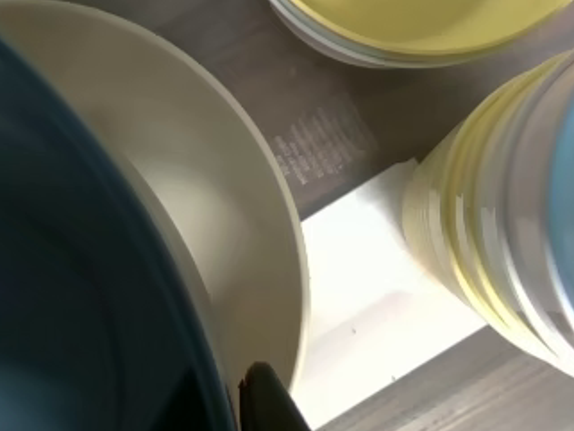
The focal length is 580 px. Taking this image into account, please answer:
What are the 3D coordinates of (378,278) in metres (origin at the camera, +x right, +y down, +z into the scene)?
(0.035, 0.024, 0.238)

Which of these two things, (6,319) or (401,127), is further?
(401,127)

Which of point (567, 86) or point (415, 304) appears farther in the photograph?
point (415, 304)

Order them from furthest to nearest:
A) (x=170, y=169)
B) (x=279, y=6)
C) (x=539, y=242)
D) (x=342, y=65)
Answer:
(x=342, y=65), (x=170, y=169), (x=279, y=6), (x=539, y=242)

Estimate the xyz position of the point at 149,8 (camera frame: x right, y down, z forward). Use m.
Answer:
(-0.056, -0.084, 0.227)

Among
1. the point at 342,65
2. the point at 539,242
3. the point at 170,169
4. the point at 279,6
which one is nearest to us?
the point at 539,242

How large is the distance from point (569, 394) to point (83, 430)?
0.197 meters

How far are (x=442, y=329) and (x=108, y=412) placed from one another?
151 mm

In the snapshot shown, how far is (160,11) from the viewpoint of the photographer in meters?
0.227

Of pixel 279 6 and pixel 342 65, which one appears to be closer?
pixel 279 6

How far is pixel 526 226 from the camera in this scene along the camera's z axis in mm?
115

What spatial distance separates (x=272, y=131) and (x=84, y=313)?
0.128m

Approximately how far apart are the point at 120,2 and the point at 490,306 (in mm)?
176

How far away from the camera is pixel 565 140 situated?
10.3cm

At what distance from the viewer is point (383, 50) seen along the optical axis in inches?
6.86

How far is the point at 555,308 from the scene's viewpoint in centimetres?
11.0

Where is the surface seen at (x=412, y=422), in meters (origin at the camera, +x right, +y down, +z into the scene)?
(0.048, 0.081, 0.239)

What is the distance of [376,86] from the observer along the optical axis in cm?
23.9

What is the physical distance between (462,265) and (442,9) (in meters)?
0.115

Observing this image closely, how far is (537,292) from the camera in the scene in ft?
0.380

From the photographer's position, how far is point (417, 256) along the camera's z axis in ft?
0.753

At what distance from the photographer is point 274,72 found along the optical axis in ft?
0.768
